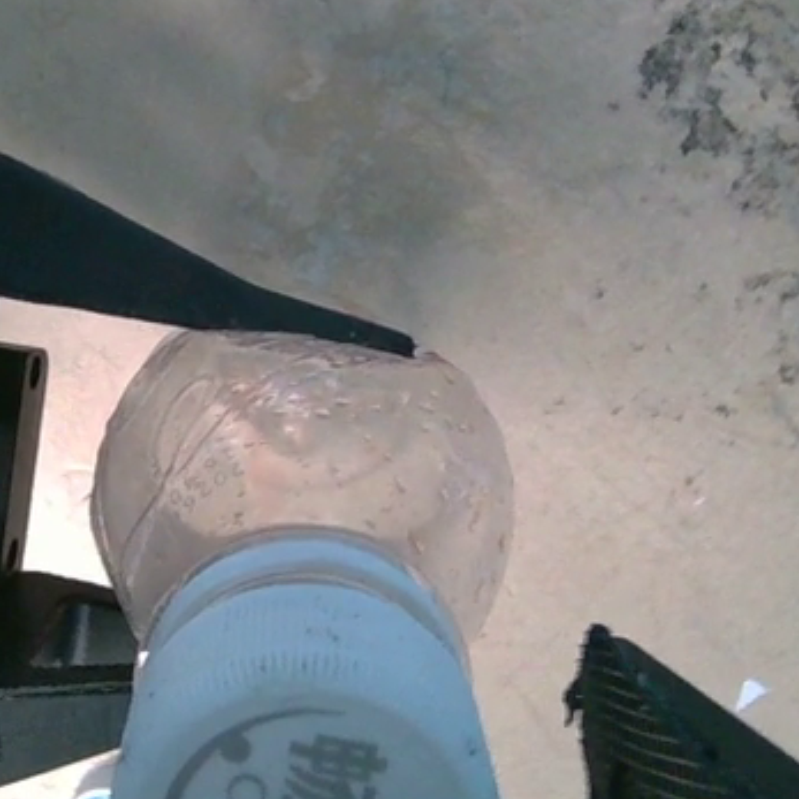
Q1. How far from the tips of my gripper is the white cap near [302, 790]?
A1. 1.2 inches.

